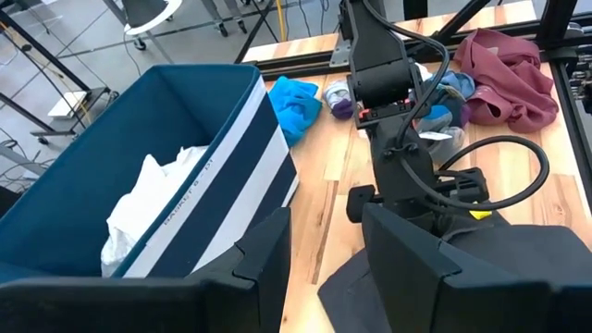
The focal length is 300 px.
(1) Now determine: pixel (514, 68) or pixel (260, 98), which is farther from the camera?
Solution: Pixel (514, 68)
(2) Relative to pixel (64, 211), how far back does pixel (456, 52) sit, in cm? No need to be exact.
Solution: About 16cm
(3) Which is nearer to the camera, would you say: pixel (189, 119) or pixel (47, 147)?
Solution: Pixel (189, 119)
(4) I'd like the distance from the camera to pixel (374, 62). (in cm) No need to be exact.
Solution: About 36cm
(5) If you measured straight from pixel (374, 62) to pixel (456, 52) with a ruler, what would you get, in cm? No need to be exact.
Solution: About 38cm
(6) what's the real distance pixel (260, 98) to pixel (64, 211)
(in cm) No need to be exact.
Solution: About 36cm
